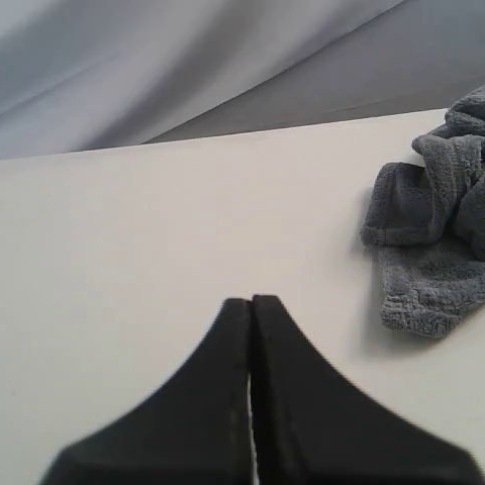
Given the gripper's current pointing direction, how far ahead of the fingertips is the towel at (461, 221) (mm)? I'd say 281 millimetres.
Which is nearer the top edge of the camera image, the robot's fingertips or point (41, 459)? The robot's fingertips are nearer the top of the camera image than point (41, 459).
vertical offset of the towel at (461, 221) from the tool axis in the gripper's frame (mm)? The gripper should go 73 millimetres down.
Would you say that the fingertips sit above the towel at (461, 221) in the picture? Nope.
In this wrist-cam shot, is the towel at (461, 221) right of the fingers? Yep.
